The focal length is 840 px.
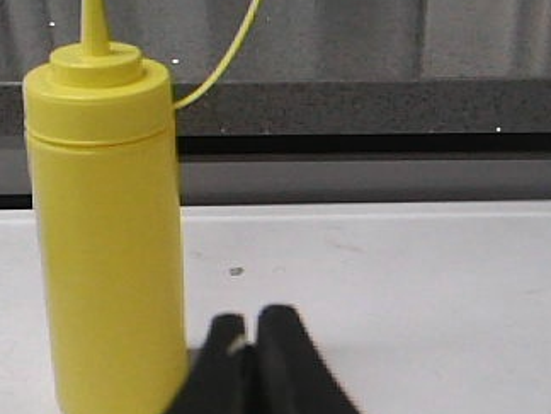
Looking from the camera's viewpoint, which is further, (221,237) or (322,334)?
(221,237)

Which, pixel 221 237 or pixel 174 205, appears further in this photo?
pixel 221 237

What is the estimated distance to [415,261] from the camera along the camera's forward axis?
53.7cm

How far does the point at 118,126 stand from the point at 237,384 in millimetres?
248

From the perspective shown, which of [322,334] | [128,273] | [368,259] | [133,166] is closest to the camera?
[133,166]

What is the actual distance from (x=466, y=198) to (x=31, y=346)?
1.070ft

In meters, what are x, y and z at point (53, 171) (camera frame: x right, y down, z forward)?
(-0.090, -0.014, 0.336)

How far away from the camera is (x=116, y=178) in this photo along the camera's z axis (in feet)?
1.102

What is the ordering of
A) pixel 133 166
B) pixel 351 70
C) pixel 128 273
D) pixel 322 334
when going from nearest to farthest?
pixel 133 166 < pixel 128 273 < pixel 322 334 < pixel 351 70

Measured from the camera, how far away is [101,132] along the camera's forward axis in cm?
32.6

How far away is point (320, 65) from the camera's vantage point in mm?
598

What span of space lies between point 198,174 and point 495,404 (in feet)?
0.904

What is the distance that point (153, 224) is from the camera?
355 millimetres

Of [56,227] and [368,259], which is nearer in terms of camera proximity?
[56,227]

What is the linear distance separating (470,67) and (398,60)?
0.051 metres

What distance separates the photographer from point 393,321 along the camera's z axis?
0.480 metres

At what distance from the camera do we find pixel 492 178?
0.611m

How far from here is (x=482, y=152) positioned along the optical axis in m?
0.608

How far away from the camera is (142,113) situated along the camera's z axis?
1.089ft

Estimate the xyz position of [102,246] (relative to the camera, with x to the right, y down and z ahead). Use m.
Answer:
(-0.072, 0.016, 0.350)

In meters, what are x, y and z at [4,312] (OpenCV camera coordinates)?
(-0.156, 0.060, 0.484)

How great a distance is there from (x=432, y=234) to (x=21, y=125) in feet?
0.956

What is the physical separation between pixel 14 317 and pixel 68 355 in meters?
0.114
